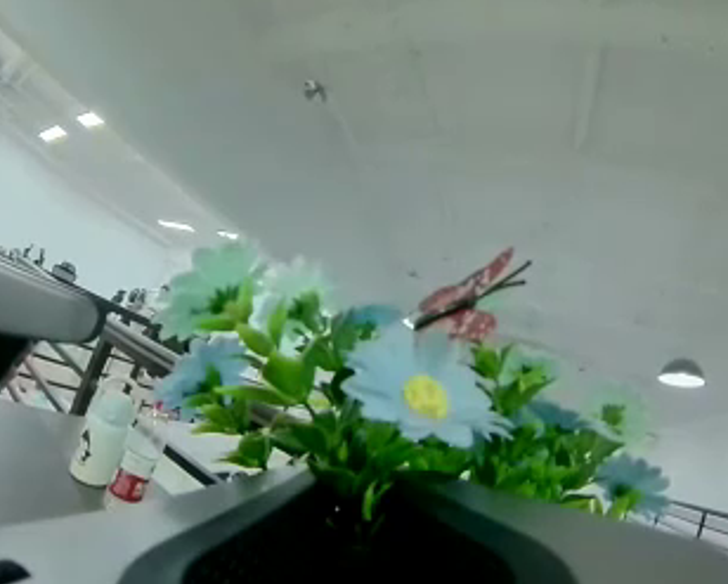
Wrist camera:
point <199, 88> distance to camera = 259.2 cm
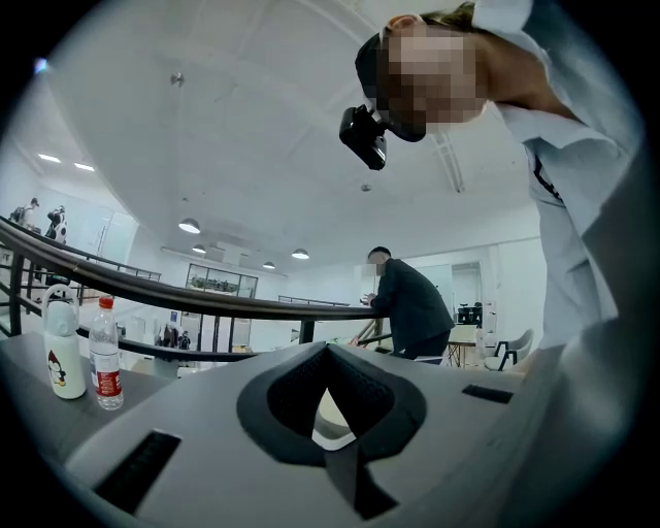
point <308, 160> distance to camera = 268.2 cm
